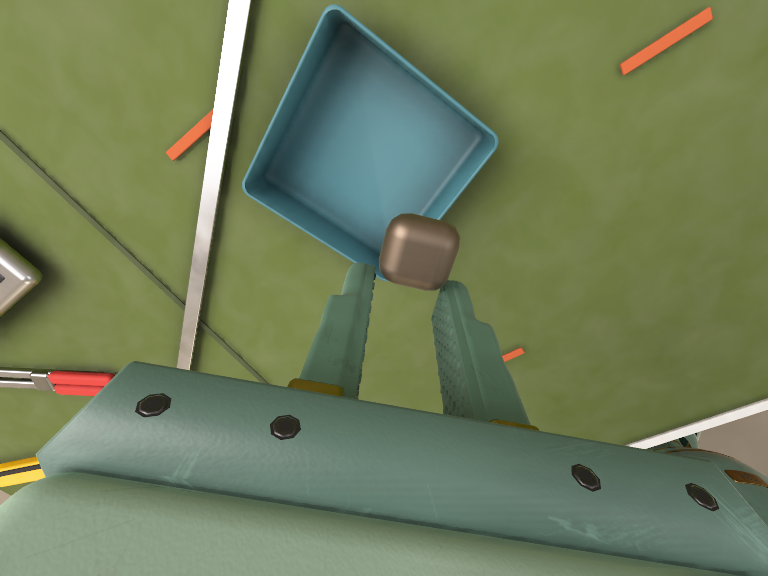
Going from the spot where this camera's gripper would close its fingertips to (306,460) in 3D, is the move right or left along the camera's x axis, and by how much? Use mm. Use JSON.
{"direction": "left", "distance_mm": 20}

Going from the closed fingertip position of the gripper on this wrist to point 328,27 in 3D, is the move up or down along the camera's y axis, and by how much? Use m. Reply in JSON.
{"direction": "up", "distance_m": 0.199}

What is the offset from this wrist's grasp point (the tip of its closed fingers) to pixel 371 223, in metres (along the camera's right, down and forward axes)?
(-0.022, -0.069, 0.221)

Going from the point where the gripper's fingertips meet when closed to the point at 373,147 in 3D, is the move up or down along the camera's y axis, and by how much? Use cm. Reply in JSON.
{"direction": "up", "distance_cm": 13.5}

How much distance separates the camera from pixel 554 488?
0.186ft

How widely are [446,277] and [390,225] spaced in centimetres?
2.9

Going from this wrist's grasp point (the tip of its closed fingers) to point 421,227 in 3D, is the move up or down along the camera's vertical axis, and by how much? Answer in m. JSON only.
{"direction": "up", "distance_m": 0.023}

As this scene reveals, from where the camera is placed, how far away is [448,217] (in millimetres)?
370

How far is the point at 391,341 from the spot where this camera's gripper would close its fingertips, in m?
0.304

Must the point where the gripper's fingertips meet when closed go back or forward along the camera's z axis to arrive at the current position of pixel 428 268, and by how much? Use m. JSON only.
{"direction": "back", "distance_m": 0.023}

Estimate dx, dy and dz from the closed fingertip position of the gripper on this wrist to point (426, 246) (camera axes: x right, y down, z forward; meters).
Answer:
(0.006, -0.016, -0.027)

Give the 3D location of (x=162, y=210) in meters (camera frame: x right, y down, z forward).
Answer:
(-0.236, -0.083, 0.381)

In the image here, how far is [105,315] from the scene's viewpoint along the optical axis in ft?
1.480

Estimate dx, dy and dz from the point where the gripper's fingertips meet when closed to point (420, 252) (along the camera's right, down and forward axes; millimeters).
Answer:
(4, -14, -26)

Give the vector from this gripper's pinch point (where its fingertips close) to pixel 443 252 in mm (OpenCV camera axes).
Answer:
(12, -14, -26)

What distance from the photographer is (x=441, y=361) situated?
4.89 inches

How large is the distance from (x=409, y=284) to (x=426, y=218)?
0.025 metres

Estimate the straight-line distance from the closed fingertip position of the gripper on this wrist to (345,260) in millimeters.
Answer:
254

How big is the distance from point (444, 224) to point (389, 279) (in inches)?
1.12

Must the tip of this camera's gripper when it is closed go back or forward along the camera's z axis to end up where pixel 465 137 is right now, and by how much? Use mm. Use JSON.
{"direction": "forward", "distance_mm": 178}
